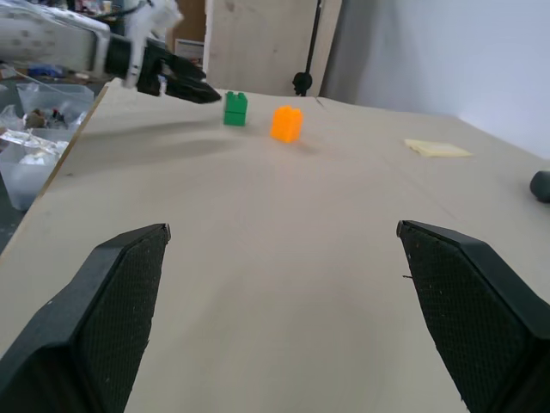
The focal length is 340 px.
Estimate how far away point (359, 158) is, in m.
0.471
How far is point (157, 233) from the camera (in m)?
0.094
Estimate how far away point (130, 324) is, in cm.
7.2
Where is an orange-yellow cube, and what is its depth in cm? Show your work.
Position in the image: (285, 129)
Endpoints: (284, 141), (289, 107)
Apparent size = sqrt((289 - 284)**2 + (141 - 107)**2) = 34 px
Real size ~ 4.6 cm
Distance from the camera = focal length * real size / apparent size = 340 * 4.6 / 34 = 46.0 cm
